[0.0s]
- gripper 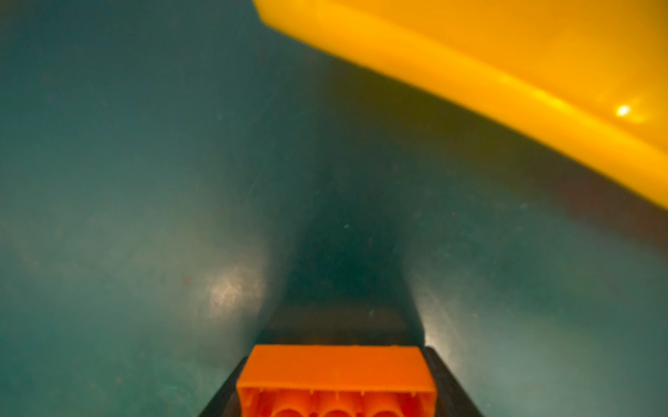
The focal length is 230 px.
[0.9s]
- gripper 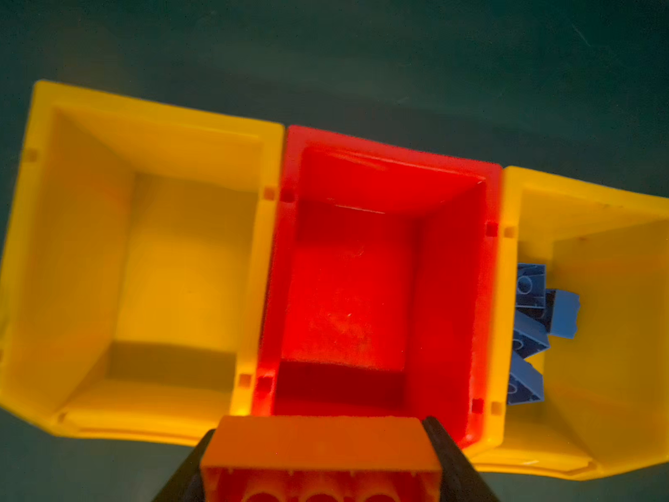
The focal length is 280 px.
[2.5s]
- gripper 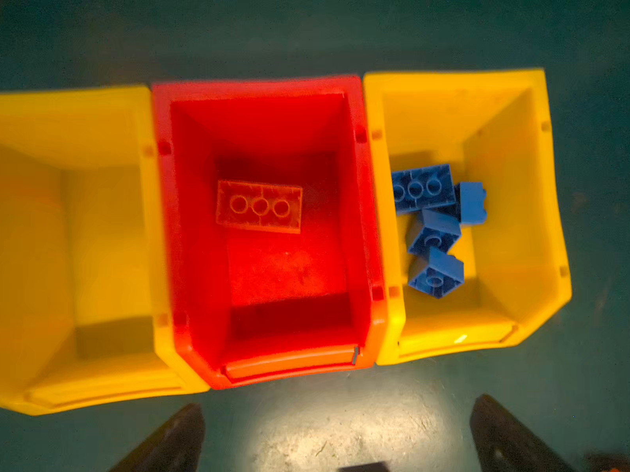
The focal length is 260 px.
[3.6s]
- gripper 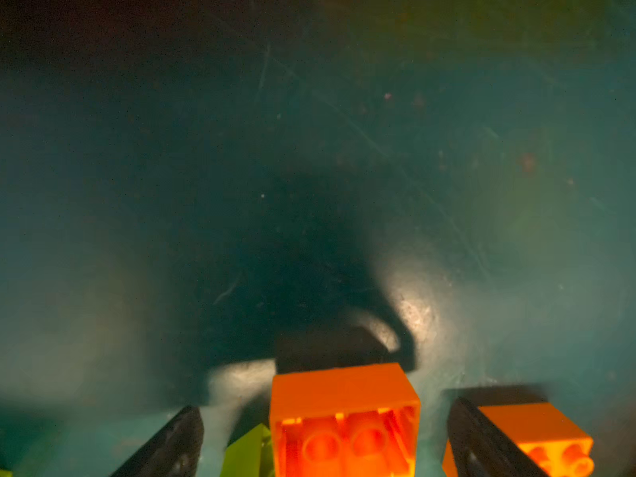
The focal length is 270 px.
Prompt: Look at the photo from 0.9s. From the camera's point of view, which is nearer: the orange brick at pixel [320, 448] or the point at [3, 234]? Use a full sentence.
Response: When the orange brick at pixel [320, 448] and the point at [3, 234] are compared by distance to the camera, the closer is the orange brick at pixel [320, 448].

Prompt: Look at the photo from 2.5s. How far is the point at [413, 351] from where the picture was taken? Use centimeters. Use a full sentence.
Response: The image puts the point at [413, 351] at a depth of 17.8 centimetres.

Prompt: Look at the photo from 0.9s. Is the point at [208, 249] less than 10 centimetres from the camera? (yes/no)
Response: no

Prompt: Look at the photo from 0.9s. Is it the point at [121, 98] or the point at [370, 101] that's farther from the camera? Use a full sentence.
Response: Between the point at [370, 101] and the point at [121, 98], the one that lies farther from the camera is the point at [370, 101].

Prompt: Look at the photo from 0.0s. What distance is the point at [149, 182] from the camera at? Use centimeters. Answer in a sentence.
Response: The distance from the camera to the point at [149, 182] comes out to 8.7 centimetres.

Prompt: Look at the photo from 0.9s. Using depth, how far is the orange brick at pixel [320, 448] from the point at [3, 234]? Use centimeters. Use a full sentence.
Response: The real-world distance between the orange brick at pixel [320, 448] and the point at [3, 234] is approximately 27.6 centimetres.

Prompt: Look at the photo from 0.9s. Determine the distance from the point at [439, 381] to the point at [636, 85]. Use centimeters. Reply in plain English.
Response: Straight-line distance, the point at [439, 381] to the point at [636, 85]: 32.6 centimetres.

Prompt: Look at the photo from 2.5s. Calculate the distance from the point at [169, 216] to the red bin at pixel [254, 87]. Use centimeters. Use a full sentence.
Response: Measured point to point, the point at [169, 216] and the red bin at pixel [254, 87] are 8.1 centimetres apart.

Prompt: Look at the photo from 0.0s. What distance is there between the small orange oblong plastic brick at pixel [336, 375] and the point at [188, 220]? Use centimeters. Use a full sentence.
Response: In the real scene, the small orange oblong plastic brick at pixel [336, 375] and the point at [188, 220] are separated by 7.5 centimetres, point to point.

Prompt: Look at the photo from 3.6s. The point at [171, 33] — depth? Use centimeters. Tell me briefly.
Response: The depth at the point at [171, 33] is 7.6 centimetres.

